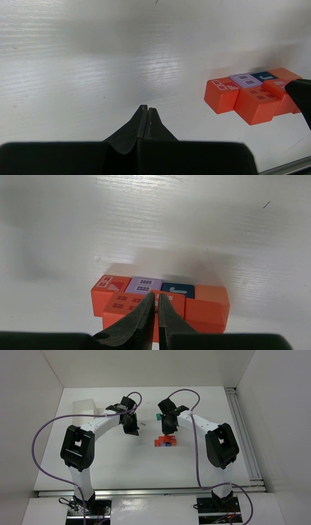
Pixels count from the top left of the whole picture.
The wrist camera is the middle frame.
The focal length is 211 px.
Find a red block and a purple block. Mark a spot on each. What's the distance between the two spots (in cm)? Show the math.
Red block: pixel (109, 287), depth ≈ 18.7 cm
Purple block: pixel (143, 285), depth ≈ 19.3 cm
Difference in the image plane ≈ 3.0 cm
Depth difference = 19.3 - 18.7 = 0.6 cm
Straight-line distance = √(difference in the image plane² + depth difference²) = √(3.0² + 0.6²) = 3.1 cm
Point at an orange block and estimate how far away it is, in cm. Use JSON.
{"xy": [208, 304], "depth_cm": 16.8}
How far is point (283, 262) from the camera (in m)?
0.18
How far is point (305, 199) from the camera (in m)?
0.16
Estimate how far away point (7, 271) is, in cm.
22.2
